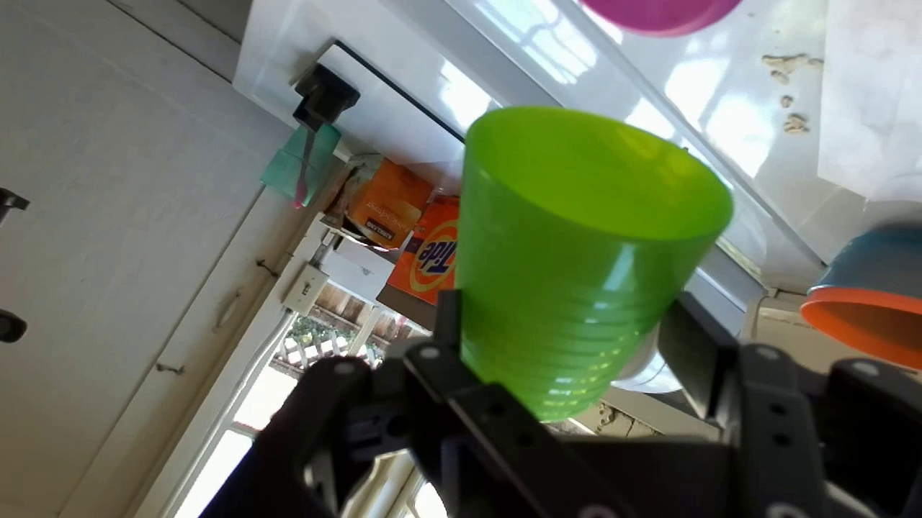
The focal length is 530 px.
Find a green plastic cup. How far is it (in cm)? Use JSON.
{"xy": [542, 242], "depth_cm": 12.4}
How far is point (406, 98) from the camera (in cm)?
57.4
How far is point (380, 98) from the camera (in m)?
0.616
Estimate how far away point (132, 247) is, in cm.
117.9
